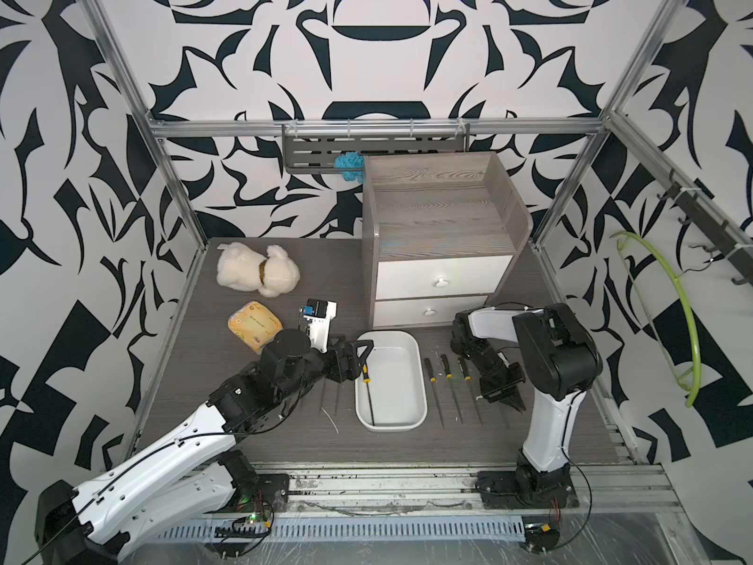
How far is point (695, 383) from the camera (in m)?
0.65
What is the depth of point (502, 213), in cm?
81.5
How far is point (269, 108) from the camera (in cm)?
92.0
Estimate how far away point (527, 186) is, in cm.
111.5
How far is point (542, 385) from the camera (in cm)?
53.0
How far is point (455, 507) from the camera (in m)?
0.74
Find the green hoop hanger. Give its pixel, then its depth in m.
(624, 236), 0.855 m
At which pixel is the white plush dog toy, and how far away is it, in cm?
(240, 268), 99.9 cm
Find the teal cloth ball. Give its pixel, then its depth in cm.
(351, 165), 92.1 cm
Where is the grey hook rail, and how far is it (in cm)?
(735, 243), 60.3 cm
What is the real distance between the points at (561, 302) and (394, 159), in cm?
71.6
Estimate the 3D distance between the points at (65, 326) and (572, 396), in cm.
90.8
